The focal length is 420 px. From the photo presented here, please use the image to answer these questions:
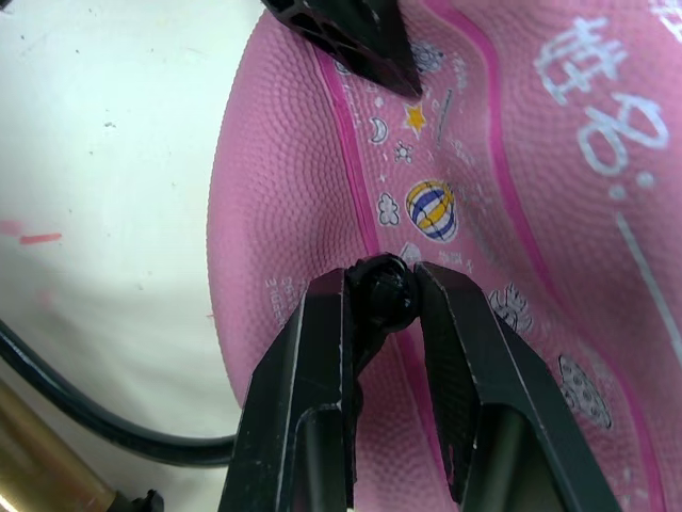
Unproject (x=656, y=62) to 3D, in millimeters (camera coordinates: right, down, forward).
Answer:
(46, -28, 60)

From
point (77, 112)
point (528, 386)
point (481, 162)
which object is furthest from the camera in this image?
point (77, 112)

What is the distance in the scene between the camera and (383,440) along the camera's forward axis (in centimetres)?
9.7

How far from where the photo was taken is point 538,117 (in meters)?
0.073

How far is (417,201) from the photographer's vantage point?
0.367ft

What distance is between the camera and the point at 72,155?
17.3 centimetres

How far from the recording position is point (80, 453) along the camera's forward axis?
0.163m

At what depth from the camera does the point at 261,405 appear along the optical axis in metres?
0.062

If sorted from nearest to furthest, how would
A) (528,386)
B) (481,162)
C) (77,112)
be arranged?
(528,386), (481,162), (77,112)

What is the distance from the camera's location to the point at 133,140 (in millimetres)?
181

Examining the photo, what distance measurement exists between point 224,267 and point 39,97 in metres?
0.136

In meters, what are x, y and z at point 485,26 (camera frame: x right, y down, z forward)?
(0.029, -0.045, 0.083)

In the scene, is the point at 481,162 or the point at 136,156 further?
the point at 136,156

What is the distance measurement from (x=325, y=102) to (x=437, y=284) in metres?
0.055

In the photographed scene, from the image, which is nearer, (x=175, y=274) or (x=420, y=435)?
(x=420, y=435)

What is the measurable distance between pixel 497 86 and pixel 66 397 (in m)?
0.178

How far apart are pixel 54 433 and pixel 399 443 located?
12.8 centimetres

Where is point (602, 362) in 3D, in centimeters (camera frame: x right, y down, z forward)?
(5.2, 2.2, 8.2)

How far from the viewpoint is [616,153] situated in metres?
0.064

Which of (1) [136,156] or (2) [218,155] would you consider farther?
(1) [136,156]

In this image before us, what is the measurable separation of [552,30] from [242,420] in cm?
7.9

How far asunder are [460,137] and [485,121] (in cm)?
1.1

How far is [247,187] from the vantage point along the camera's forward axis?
0.101 meters
